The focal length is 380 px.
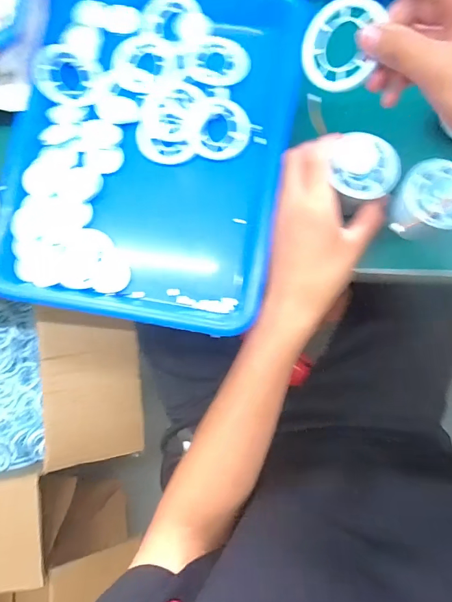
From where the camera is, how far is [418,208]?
31.5 centimetres

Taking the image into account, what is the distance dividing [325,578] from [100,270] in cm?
30.3

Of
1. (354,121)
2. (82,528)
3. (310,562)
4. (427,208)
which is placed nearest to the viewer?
(310,562)

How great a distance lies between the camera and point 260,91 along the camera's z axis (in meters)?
0.373

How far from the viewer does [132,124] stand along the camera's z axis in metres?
0.372

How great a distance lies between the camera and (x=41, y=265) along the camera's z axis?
0.357 meters

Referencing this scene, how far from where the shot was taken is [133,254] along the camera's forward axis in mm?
365

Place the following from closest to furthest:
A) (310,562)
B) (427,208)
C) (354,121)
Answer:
(310,562) < (427,208) < (354,121)

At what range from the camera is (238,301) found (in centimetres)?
36.1

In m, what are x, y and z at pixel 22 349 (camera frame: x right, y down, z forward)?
(-0.434, 0.102, 0.806)

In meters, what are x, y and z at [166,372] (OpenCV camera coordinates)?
(-0.086, 0.102, 0.548)

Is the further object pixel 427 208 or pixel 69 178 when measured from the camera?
pixel 69 178

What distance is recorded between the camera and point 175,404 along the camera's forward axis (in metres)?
0.558

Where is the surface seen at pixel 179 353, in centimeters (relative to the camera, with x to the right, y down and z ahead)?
(-6.5, 7.3, 53.2)

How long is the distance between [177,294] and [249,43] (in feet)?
0.851

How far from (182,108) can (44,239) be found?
0.596 feet

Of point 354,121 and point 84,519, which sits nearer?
point 354,121

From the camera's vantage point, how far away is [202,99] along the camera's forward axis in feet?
1.195

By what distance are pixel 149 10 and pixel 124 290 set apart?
11.29 inches

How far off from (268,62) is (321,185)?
0.520ft

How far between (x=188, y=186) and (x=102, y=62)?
15.3 centimetres

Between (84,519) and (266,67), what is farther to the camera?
(84,519)

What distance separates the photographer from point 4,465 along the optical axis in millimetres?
769
